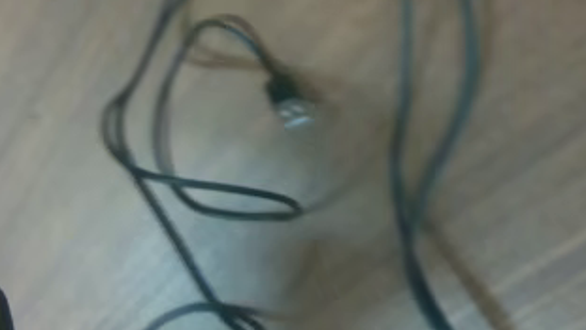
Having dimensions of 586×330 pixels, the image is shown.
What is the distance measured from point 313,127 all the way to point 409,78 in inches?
2.18

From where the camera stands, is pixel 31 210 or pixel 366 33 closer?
pixel 366 33

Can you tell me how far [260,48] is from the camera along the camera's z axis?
30.7 centimetres

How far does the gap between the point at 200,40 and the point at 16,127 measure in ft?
0.656

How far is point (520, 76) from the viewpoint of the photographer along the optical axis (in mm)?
231

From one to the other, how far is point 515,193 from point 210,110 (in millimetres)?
167

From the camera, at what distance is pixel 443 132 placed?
0.830 ft

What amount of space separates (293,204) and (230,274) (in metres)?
0.059

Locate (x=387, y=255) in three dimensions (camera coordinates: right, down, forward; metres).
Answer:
(0.042, 0.039, 0.276)

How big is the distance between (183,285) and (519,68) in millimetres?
222

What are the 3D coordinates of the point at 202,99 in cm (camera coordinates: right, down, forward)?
(-4.9, -3.7, 33.6)

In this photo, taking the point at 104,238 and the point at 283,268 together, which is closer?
the point at 283,268

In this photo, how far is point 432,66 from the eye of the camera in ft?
0.829

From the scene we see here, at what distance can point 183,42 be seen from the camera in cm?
34.1

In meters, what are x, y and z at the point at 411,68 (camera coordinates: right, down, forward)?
(0.051, -0.041, 0.258)

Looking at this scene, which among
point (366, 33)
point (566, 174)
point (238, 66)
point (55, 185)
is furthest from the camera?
point (55, 185)

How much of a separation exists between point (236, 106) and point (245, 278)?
8.9 cm

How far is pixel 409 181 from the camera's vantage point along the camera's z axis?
10.42 inches

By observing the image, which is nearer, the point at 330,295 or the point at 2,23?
the point at 330,295

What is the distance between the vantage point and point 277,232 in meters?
0.313

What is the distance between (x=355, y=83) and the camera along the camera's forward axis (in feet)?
0.906

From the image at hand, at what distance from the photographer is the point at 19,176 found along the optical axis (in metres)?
0.456

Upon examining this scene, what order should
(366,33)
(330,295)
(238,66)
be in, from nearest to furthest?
(366,33)
(330,295)
(238,66)
